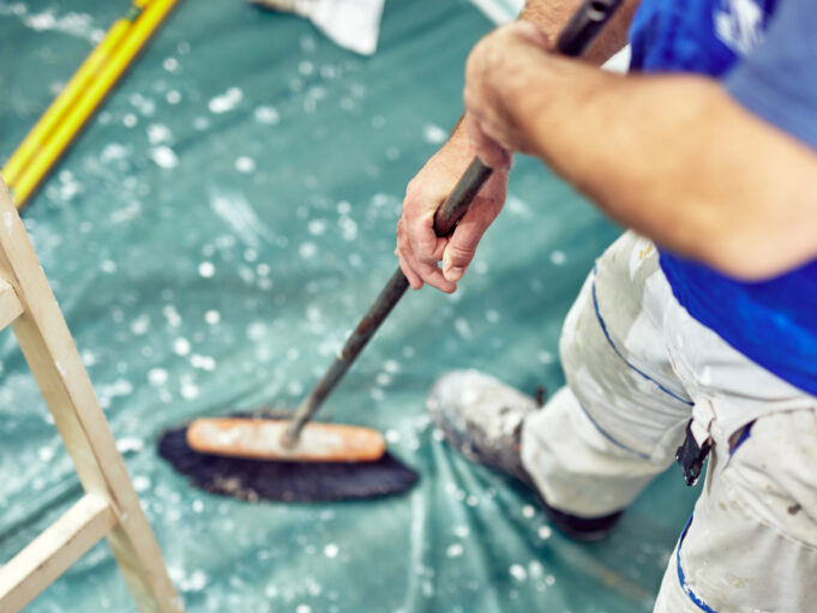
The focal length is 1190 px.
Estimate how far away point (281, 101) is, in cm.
198.8
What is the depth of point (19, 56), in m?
1.97
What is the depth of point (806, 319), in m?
0.92
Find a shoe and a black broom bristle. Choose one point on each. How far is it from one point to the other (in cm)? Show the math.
Shoe: at (498, 437), depth ≈ 155.8 cm
Black broom bristle: at (284, 475), depth ≈ 156.9 cm
Offset across the image ≈ 28.5 cm
Depth offset = 156.9 − 155.8 = 1.1 cm
Straight-line distance = √(offset across the image² + depth offset²) = √(28.5² + 1.1²) = 28.5 cm
